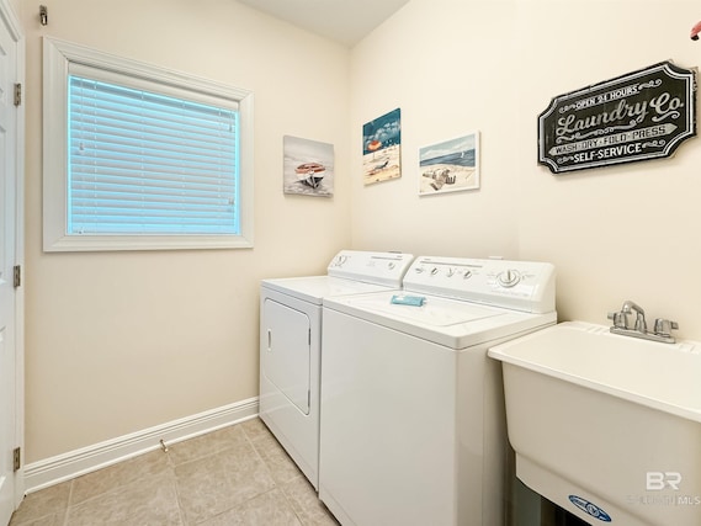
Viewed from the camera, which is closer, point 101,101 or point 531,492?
point 531,492

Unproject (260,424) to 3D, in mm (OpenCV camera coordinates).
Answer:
(-614, 1090, 2154)

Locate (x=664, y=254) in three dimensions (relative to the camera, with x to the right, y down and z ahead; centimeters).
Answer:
(112, -3, 122)

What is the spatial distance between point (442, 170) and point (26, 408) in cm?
255

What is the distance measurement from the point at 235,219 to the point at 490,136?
1619 millimetres

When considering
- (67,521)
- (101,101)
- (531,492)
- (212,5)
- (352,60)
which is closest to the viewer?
(531,492)

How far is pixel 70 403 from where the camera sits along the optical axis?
162 centimetres

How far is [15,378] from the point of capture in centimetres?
141

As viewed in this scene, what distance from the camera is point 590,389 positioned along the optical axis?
0.82 meters

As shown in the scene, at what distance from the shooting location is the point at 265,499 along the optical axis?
1524 mm

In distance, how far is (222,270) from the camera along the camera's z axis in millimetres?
2082

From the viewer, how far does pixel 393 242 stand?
233cm

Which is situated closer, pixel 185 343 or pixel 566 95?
pixel 566 95

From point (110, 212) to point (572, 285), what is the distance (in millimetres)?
2350

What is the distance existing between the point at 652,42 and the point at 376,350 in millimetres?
1493

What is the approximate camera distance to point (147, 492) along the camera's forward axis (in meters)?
1.53

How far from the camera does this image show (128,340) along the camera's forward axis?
178 centimetres

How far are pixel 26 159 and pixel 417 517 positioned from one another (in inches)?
88.7

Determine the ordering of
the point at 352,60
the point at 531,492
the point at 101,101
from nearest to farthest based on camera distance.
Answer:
the point at 531,492 → the point at 101,101 → the point at 352,60

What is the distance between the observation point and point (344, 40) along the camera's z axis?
100 inches

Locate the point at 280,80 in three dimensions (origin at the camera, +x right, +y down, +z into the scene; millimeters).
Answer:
(-511, -1310, 2293)

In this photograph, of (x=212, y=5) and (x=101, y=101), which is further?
(x=212, y=5)

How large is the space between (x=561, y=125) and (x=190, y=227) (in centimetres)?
204
